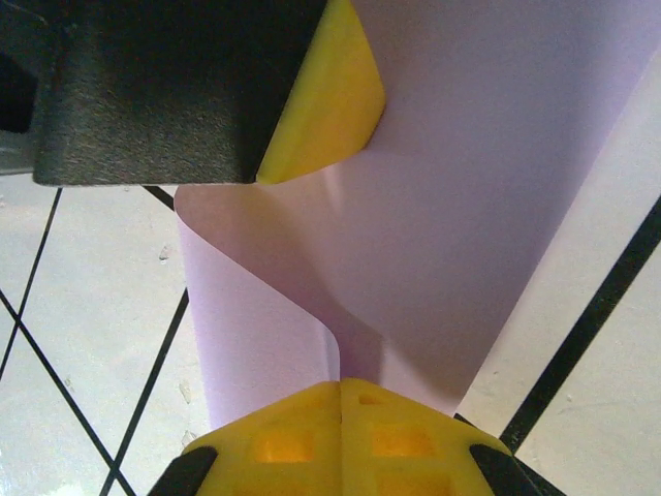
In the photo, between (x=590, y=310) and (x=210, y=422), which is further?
(x=210, y=422)

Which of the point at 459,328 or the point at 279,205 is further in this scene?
the point at 279,205

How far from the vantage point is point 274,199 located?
0.118 meters

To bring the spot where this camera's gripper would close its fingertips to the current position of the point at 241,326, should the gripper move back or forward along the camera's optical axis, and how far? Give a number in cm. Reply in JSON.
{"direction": "forward", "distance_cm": 2.6}

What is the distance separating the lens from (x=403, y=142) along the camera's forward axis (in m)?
0.099

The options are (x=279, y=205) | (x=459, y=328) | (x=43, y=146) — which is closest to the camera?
(x=43, y=146)

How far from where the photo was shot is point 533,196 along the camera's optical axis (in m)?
0.083

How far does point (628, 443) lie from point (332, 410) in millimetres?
54

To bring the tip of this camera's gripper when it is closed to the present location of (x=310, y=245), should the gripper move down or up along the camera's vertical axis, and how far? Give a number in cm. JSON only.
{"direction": "up", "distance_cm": 3.6}

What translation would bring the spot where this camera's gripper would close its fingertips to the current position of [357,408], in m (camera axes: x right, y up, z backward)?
(0.003, 0.006, 0.018)

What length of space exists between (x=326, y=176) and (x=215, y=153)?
4.4 centimetres

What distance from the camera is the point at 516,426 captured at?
0.083m

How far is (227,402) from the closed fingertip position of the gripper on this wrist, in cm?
4.3

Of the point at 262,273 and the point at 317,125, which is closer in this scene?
the point at 317,125

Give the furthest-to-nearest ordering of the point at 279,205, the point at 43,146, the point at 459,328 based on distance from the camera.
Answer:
the point at 279,205 → the point at 459,328 → the point at 43,146

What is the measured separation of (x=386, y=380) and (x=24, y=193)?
20.8cm

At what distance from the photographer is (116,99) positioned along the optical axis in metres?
0.060

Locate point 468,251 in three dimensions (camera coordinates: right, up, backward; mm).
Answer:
(30, 0, -89)

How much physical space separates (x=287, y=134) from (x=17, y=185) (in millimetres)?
206

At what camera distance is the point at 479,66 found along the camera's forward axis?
0.090 meters

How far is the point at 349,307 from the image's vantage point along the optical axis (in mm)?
104

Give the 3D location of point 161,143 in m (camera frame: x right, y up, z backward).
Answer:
(-0.027, 0.018, -0.066)

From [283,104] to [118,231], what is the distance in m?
0.118

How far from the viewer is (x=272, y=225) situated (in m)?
0.117

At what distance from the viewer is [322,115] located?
0.075 meters

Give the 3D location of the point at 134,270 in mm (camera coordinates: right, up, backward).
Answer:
(-73, -7, -152)
